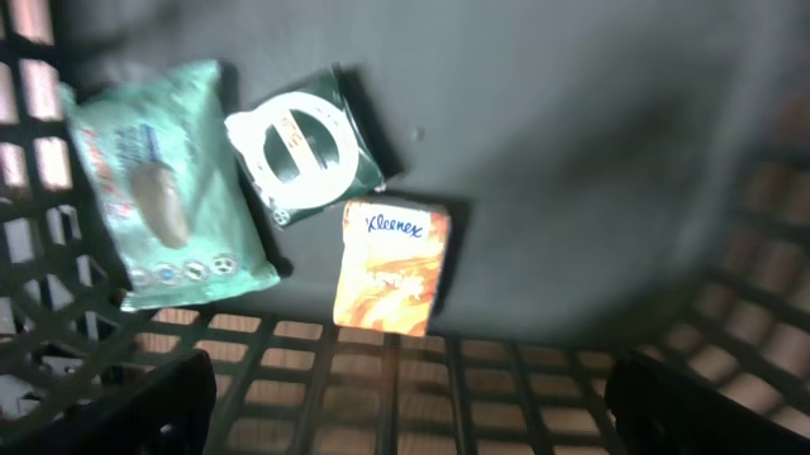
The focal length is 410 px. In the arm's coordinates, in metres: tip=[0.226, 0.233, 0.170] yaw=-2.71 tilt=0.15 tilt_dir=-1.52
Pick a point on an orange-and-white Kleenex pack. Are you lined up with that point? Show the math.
Orange-and-white Kleenex pack: at (395, 233)
Where the gripper would land: (393, 219)
Offset right in the picture ≈ 0.001 m
Offset up in the picture ≈ -0.007 m
Picture right, in the arm's axes = (cos(yaw), sin(yaw)) = (cos(-2.71), sin(-2.71)) = (-0.908, -0.418)
Picture up, in the arm's axes = (-sin(yaw), cos(yaw)) = (0.418, -0.908)
Move = offset right · picture right + offset up · picture up = 0.001 · (-0.908, -0.418) + (-0.007) · (0.418, -0.908) = (-0.004, 0.006) m
Goal = tip + move = (0.226, 0.233) + (-0.004, 0.006) = (0.222, 0.239) m
Length of the move = √((-0.004)² + 0.006²) = 0.007 m
Lined up (within 0.02 m)? 0.007 < 0.02, so yes
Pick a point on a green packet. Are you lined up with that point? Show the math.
Green packet: at (147, 128)
Where the gripper would land: (393, 219)
Offset right in the picture ≈ -0.116 m
Offset up in the picture ≈ 0.046 m
Picture right, in the arm's axes = (cos(yaw), sin(yaw)) = (cos(-2.71), sin(-2.71)) = (-0.908, -0.418)
Picture up, in the arm's axes = (-sin(yaw), cos(yaw)) = (0.418, -0.908)
Move = offset right · picture right + offset up · picture up = -0.116 · (-0.908, -0.418) + 0.046 · (0.418, -0.908) = (0.125, 0.007) m
Goal = tip + move = (0.226, 0.233) + (0.125, 0.007) = (0.351, 0.240) m
Length of the move = √(0.125² + 0.007²) = 0.125 m
Lined up (within 0.02 m)? 0.125 ≥ 0.02, so no
